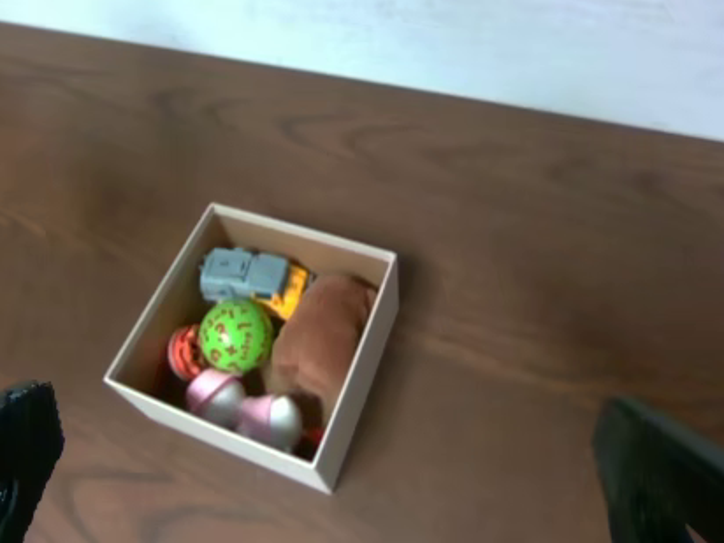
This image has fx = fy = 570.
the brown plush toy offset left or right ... left 0.2 inches
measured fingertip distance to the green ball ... 16.1 inches
